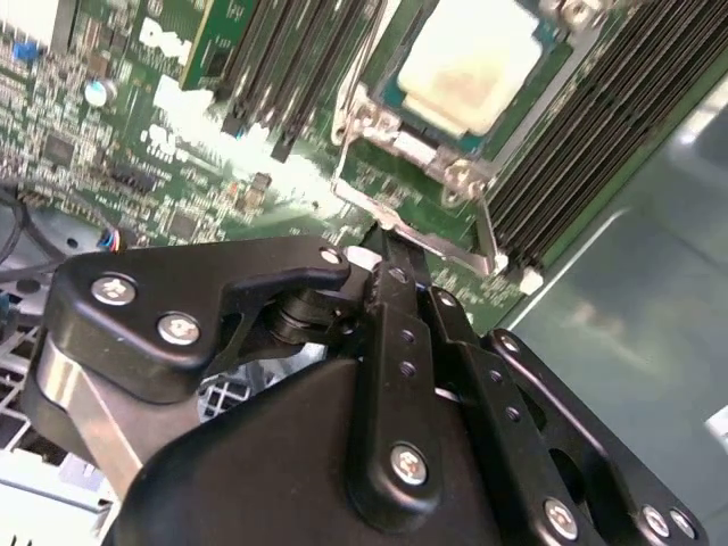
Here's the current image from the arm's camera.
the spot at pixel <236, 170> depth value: 19.5 centimeters
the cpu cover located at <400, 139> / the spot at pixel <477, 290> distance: 8.8 centimeters
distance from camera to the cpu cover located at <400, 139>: 18.1 centimeters
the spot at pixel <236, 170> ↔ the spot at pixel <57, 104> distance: 7.5 centimeters
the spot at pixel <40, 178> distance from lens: 19.7 centimeters
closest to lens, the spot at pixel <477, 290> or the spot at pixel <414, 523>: The spot at pixel <414, 523>
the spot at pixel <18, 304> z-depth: 22.9 centimeters
